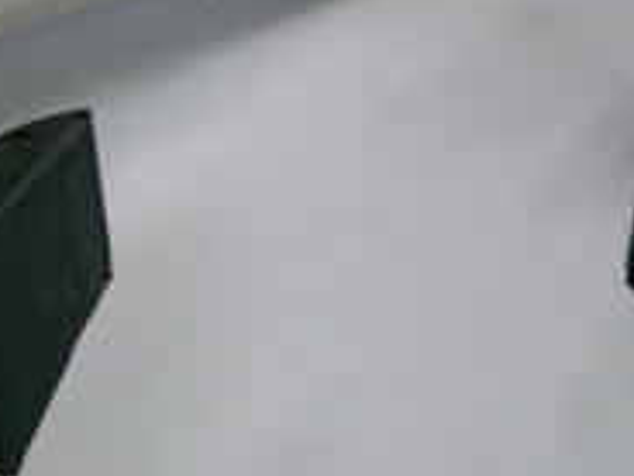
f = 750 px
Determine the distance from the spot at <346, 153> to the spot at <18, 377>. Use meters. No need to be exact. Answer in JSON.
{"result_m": 0.23}
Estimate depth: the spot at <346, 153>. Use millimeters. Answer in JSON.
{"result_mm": 300}
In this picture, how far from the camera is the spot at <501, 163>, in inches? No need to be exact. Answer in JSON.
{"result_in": 13}
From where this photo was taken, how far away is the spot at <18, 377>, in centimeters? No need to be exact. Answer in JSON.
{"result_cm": 8}
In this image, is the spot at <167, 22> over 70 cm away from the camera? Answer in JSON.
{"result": false}
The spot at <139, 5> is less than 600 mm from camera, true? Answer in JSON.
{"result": true}
